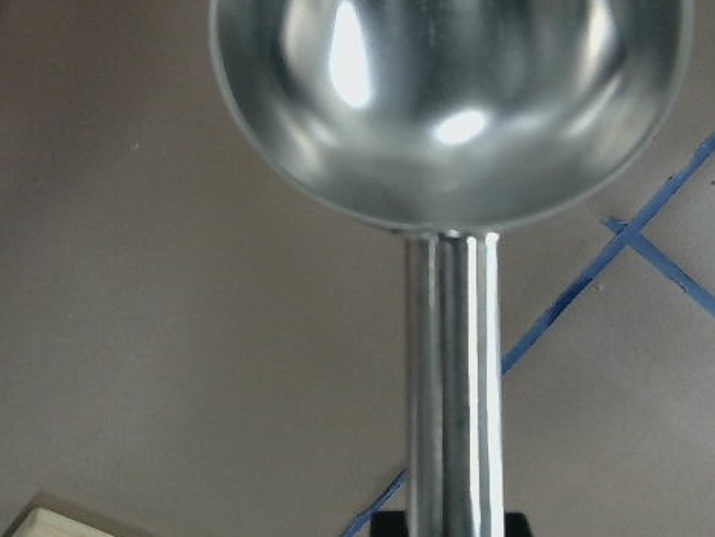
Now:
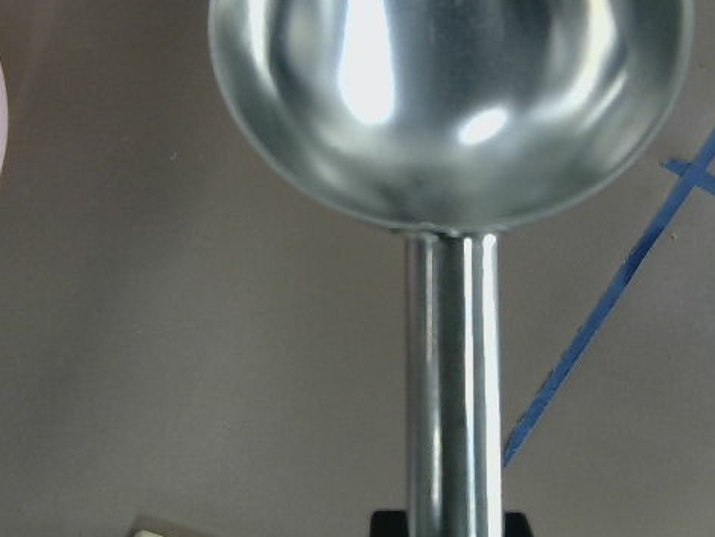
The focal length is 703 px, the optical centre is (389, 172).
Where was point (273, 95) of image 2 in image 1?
moved
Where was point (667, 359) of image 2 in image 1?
[571, 394]
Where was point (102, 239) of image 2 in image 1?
[48, 222]
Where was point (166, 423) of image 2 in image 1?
[87, 408]
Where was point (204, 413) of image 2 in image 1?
[128, 402]
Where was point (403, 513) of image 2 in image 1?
on the gripper
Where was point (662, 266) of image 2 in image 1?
[584, 313]
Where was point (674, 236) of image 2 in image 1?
[600, 287]
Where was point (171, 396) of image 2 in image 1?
[96, 383]
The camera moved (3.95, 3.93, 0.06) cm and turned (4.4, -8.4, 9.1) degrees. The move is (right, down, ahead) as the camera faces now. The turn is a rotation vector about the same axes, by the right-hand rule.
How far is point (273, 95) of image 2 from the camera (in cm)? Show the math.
Same point in image 1: it moved, so can't triangulate
Depth ≈ 11.9 cm
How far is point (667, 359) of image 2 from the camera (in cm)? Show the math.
Same point in image 1: (571, 394)
Lens distortion: small
Corrected for the turn = (571, 394) rotated by (-4.4, 8.4, -9.1) degrees = (734, 426)
Disparity in x = 734 - 667 = 67 px
Pixels from centre = 734 - 389 = 345 px
Depth = (focal length * move right - pixels from centre * move ahead) / disparity = (703 * 3.95 - 345 * 0.06) / 67 = (2776.85 - 20.7) / 67 = 2756.15 / 67 = 41.1 cm
